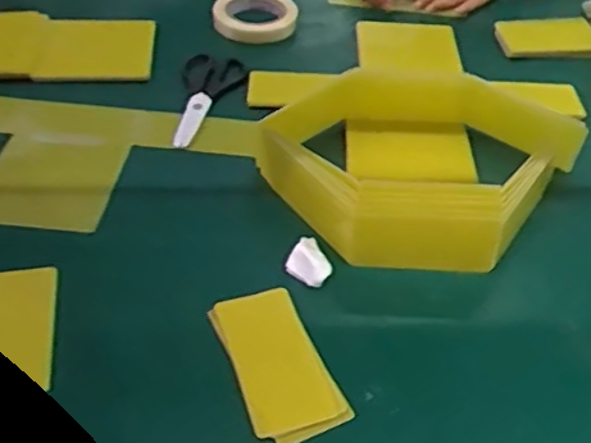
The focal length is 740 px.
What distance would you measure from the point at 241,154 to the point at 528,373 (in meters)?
0.377

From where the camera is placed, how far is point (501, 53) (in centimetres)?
98.3

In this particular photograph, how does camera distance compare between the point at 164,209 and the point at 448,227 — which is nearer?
the point at 448,227

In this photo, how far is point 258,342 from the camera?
0.615m

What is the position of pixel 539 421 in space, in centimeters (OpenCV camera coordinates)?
(19.8, 16.4, 59.1)

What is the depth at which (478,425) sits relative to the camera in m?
0.585

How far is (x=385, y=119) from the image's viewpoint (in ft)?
2.727

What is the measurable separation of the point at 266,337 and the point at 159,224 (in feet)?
0.629

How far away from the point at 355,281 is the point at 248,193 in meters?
0.162

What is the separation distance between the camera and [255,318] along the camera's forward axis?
63.5 centimetres

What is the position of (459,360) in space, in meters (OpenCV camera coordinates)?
(0.141, 0.120, 0.627)

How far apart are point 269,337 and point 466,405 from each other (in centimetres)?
17.1

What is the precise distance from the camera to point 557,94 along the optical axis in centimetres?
90.4

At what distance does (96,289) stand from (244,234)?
147 millimetres

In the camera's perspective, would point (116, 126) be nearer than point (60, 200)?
No

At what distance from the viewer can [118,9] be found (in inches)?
40.05

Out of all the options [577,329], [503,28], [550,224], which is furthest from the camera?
[503,28]

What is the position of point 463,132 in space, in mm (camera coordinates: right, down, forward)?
(194, -103, 843)

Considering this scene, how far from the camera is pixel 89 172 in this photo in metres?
0.784

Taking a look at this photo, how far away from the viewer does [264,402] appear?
575mm

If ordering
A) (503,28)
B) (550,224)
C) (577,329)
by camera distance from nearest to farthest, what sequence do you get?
(577,329) < (550,224) < (503,28)

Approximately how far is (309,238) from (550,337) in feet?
0.785
